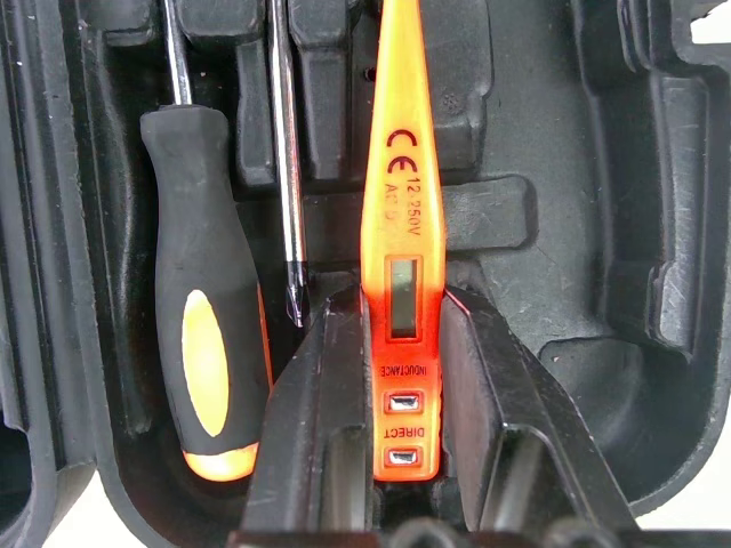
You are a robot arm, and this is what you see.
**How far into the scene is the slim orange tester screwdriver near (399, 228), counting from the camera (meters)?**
~0.088 meters

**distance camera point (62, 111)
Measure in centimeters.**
~9.0 centimeters

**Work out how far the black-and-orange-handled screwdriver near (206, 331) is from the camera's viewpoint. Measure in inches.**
~3.8 inches

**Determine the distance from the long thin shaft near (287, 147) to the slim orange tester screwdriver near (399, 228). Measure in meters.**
~0.032 meters

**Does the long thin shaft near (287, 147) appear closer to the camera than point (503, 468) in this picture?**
nope

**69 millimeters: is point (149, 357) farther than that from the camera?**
yep

